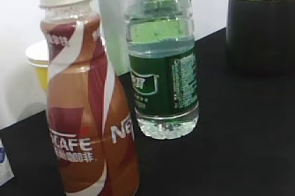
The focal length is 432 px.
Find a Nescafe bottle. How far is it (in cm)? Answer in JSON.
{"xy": [87, 114], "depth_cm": 27.3}
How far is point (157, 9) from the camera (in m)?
0.35
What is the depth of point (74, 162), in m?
0.29
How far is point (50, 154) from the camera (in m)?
0.39
